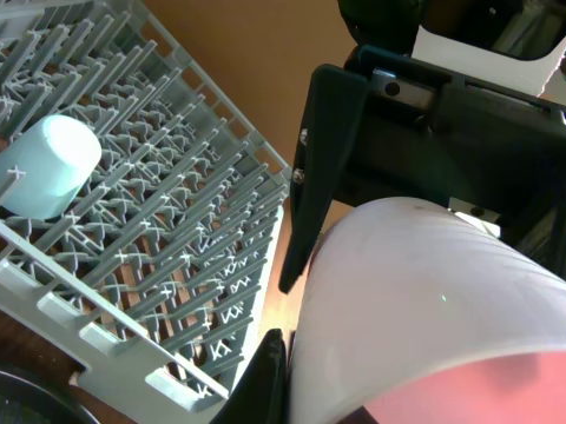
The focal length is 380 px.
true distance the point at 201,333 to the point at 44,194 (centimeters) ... 22.3
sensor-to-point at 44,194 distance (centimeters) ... 36.0
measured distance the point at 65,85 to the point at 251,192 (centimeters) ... 32.4
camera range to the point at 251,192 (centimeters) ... 67.7
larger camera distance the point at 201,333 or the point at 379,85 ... point at 201,333
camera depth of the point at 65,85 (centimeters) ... 44.2
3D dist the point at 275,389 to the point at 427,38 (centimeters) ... 14.0
